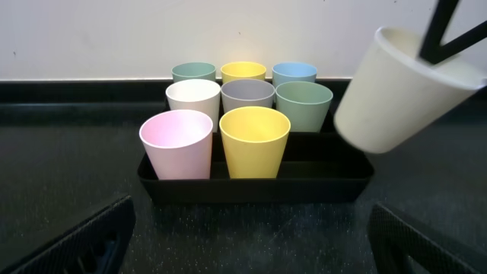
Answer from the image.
Suppose the yellow cup at 254,125 and the pink cup at 175,133 swapped spots. In the image, which side of the yellow cup at 254,125 would the pink cup at 175,133 then be on: right or left? Right
If the pink cup at 175,133 were pushed toward the left edge of the photo, would it get horizontally farther from the pale green cup at 301,96? Yes
Would a robot that believes the pale green cup at 301,96 is further right than the white cup at 192,92 in this view be mistaken? No
